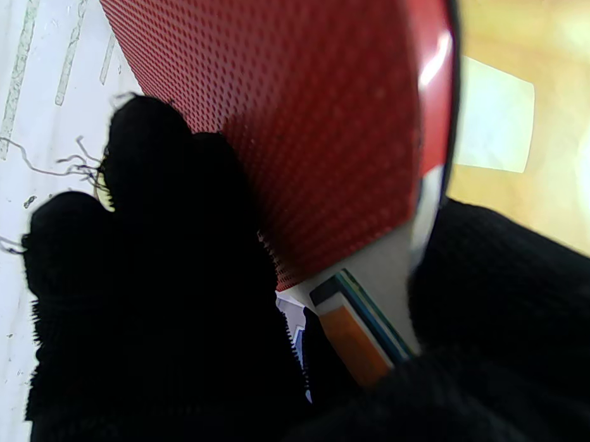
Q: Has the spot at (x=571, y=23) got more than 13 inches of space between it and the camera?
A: yes
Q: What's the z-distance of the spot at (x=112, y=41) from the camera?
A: about 11.2 inches
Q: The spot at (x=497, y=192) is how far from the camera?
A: about 24.0 inches
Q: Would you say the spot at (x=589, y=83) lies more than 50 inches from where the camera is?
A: no
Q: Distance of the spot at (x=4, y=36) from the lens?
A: about 7.2 inches
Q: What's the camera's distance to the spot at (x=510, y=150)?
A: about 24.8 inches
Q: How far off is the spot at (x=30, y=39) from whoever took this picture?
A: about 7.9 inches
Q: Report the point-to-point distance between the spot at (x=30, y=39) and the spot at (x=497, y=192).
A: about 25.6 inches
